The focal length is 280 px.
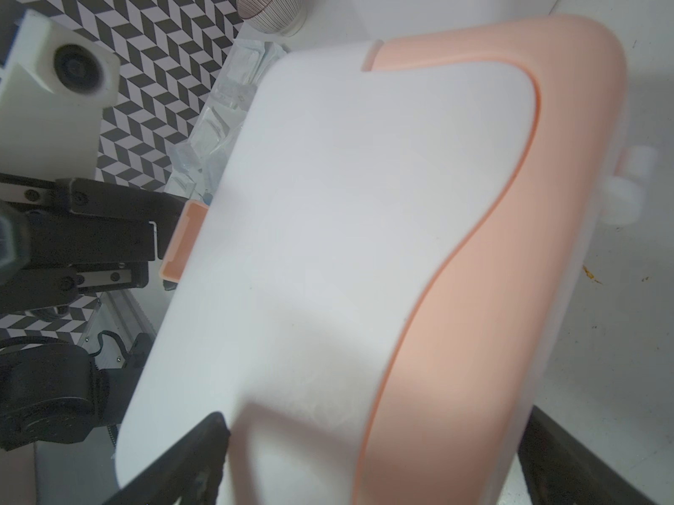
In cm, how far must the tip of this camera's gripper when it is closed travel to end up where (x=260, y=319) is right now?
4.5

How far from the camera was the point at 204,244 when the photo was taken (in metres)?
0.135

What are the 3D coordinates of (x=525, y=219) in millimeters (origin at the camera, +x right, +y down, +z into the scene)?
(42, -7, 62)

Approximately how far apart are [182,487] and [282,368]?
1.50 inches

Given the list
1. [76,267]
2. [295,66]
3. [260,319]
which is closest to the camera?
[260,319]

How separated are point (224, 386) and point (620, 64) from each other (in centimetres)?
13.9

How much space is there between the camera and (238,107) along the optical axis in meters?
0.467

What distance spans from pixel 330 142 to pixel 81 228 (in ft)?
0.510

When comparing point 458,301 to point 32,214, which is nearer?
point 458,301

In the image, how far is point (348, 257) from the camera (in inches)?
3.26

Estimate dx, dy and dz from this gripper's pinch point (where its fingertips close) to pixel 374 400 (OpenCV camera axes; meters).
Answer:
(0.004, -0.021, -0.027)

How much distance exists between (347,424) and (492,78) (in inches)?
3.62

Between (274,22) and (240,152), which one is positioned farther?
(274,22)

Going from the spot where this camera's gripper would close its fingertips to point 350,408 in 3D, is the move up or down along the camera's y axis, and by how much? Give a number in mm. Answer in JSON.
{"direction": "up", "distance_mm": 18}

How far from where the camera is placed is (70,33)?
153mm

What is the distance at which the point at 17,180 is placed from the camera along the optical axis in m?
0.155

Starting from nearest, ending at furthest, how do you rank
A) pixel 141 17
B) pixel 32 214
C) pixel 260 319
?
pixel 260 319
pixel 32 214
pixel 141 17

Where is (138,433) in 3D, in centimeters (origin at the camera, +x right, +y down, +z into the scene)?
(-8.5, 7.3, 12.2)

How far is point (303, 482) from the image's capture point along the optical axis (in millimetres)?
70

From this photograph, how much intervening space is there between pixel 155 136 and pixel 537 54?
61.5 centimetres

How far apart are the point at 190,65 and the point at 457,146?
61.5cm

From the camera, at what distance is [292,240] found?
0.100m

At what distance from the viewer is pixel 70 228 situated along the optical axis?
0.161 m

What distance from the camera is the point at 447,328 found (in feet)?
0.205

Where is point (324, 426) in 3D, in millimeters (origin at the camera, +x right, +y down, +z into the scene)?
(-3, 42, 71)

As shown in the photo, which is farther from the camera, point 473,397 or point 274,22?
point 274,22

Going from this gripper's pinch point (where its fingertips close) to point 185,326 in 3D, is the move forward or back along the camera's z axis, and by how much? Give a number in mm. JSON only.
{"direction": "forward", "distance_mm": 32}
